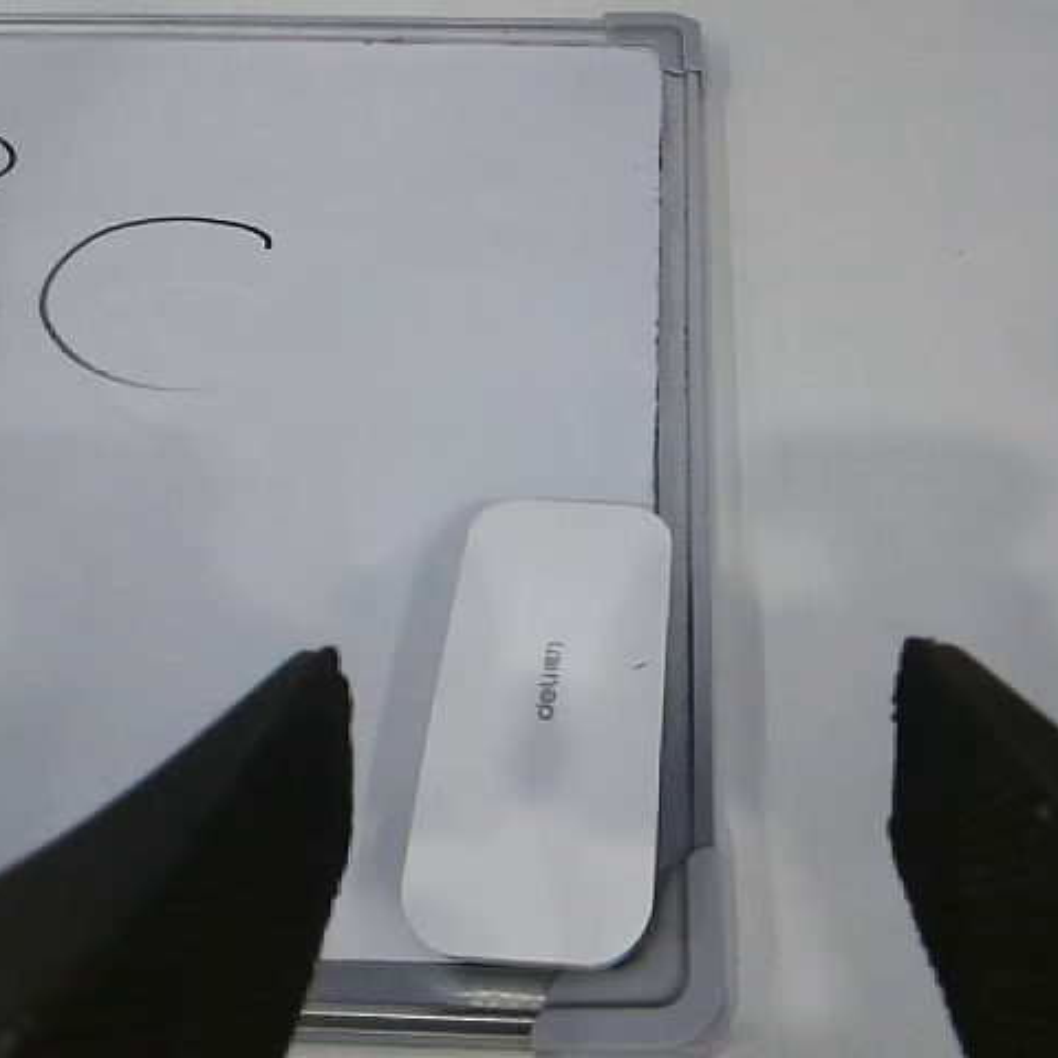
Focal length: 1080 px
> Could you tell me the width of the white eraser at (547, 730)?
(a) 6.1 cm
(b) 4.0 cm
a
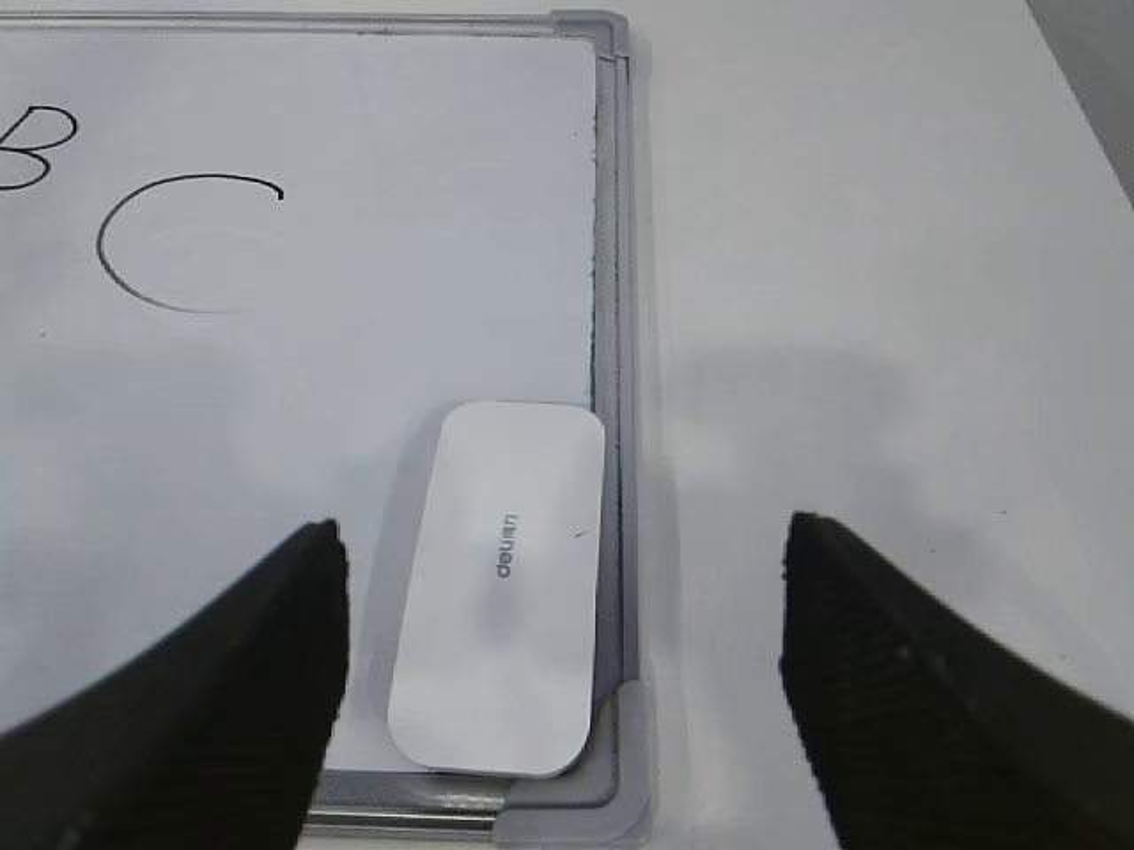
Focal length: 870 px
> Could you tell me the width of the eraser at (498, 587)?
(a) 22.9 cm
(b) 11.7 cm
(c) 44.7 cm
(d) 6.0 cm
d
